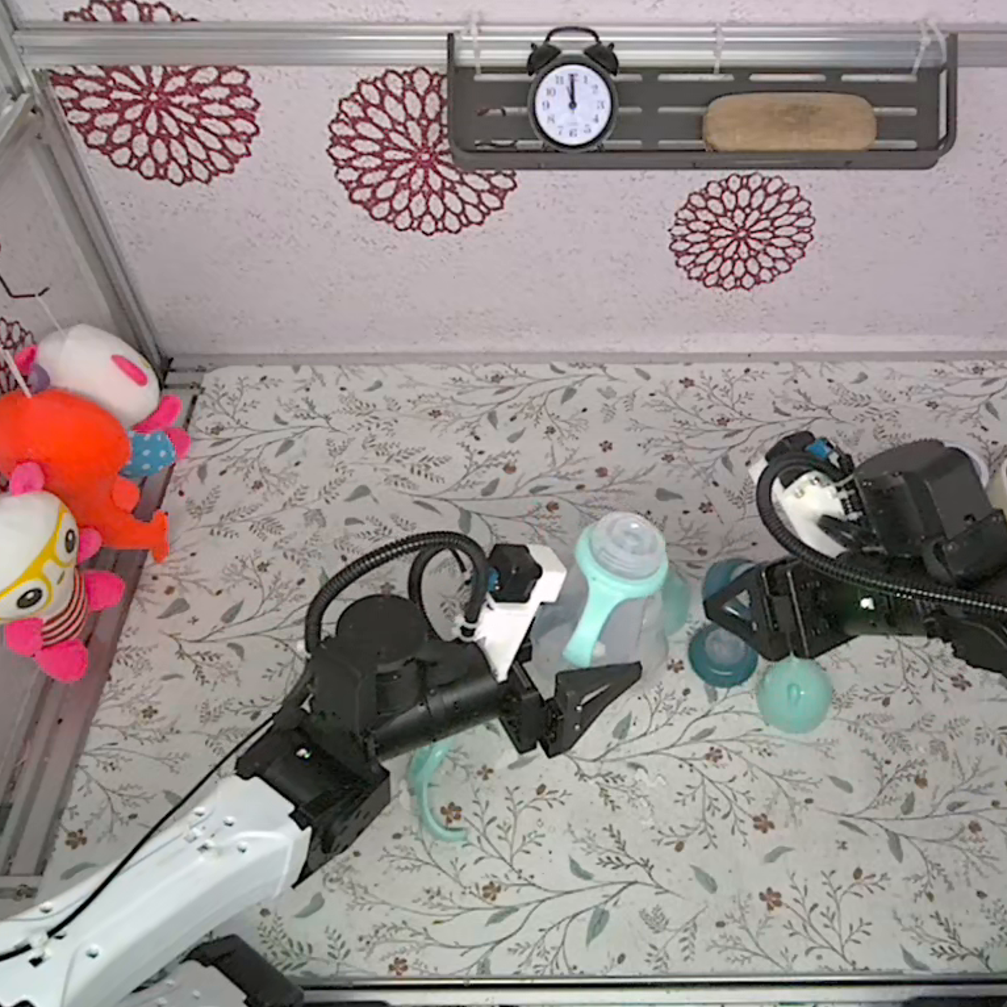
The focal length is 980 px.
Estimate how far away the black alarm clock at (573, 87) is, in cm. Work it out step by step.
Endpoints: (573, 23), (573, 151)
Actual size ≈ 12.6 cm
Size in the image = 151 - 23 = 128 px
Depth = focal length × actual size / size in the image = 980 × 12.6 / 128 = 96.5 cm
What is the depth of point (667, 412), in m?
1.190
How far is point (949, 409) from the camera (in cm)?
119.2
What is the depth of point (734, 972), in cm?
79.9
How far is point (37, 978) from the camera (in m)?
0.443
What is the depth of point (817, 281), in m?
1.204
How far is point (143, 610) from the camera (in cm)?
101.4
